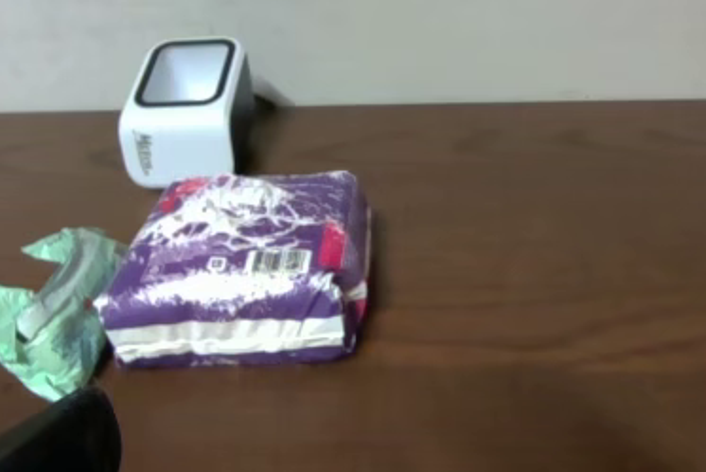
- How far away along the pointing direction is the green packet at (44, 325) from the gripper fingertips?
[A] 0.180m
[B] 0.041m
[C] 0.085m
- A
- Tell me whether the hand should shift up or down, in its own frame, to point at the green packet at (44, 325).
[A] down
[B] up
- A
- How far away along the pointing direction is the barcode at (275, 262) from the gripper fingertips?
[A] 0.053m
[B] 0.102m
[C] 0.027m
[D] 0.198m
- D
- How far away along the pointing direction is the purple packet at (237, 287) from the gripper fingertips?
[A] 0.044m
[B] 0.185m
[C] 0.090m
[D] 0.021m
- B
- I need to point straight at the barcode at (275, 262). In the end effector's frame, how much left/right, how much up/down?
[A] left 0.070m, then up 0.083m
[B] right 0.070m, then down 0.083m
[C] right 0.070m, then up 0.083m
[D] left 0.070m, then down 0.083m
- D
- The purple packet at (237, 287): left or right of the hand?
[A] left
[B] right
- A
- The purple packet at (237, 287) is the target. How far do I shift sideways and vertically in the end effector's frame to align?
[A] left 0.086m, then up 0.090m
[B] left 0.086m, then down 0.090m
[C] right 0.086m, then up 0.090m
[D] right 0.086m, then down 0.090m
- B
